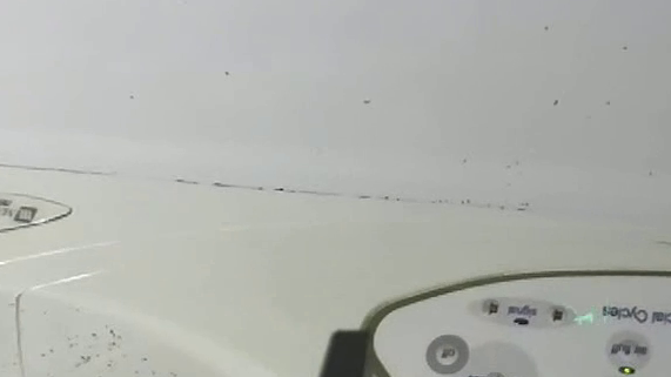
which is nearer, point (618, 71) or point (189, 1)
=> point (618, 71)
How much more remote from the camera is point (62, 334) than point (649, 162)? Use mm. A rough figure will do.
=> 61
Taking depth into account, what's the distance between point (62, 334) and point (189, 1)? Use mm. A rough figure will do.
=> 170
Give the depth of point (232, 88) relative to the camera. Use mm. A rough figure will do.
=> 435
Give me the range from the camera to point (557, 202). Use mm. A rough figure will do.
=> 397
Could you estimate how far point (246, 72) is from the camera? Use mm. A rough figure will do.
=> 427
What is the distance between point (649, 162) and point (232, 88), measured point to point? Use mm. A rough figure will do.
=> 202
Estimate the distance that separates point (618, 71) and point (557, 202). Use mm. A rough figure will do.
=> 71
